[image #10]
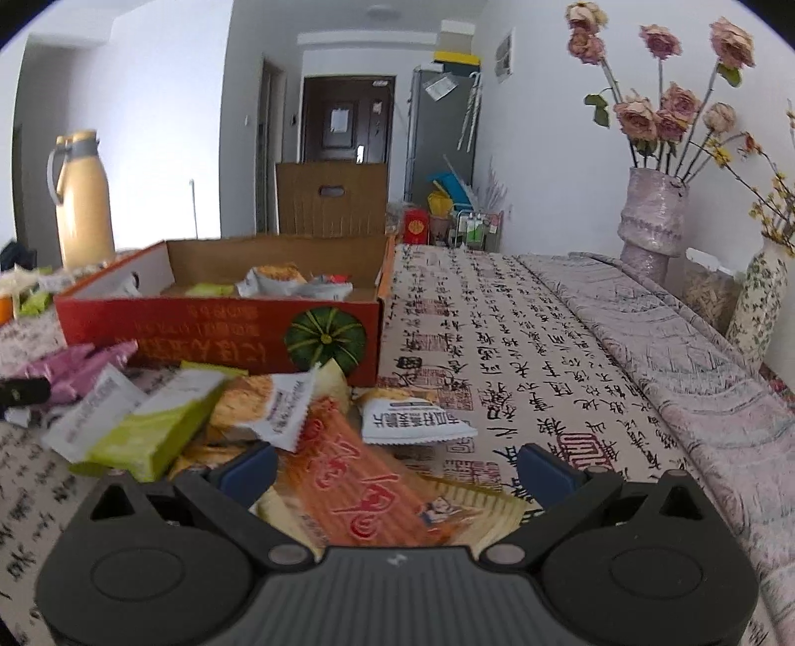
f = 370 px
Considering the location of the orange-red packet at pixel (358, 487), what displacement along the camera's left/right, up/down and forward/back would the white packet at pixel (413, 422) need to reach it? 2.7 centimetres to the left / 2.7 centimetres down / 2.8 centimetres back
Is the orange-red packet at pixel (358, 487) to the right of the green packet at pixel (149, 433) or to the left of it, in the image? right
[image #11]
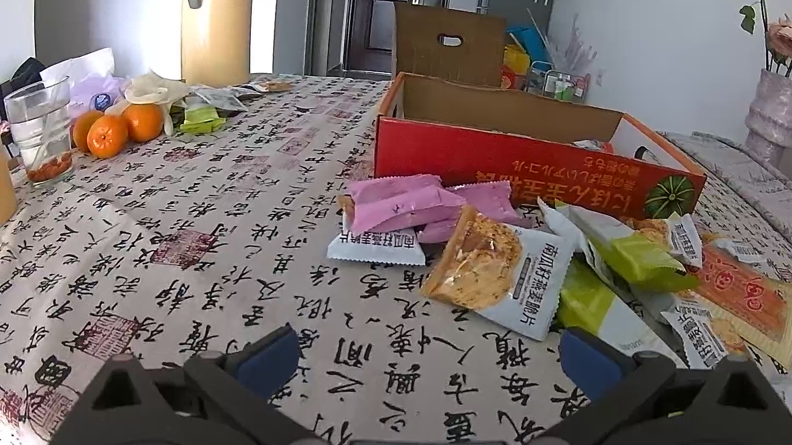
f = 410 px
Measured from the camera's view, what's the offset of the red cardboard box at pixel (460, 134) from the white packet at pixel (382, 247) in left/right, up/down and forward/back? 5.6 centimetres to the right / 8.9 centimetres up / 6.3 centimetres forward
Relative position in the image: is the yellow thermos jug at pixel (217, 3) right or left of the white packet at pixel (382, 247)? left
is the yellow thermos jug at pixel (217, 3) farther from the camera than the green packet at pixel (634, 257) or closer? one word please farther
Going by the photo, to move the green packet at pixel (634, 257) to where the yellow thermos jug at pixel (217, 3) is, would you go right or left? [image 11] left
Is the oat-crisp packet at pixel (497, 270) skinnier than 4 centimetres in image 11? no
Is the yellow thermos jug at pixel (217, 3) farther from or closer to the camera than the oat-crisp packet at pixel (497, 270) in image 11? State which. farther
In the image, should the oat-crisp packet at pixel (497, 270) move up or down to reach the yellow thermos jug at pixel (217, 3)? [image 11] up
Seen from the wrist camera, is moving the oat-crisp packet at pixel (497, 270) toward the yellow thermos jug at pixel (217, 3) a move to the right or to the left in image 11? left
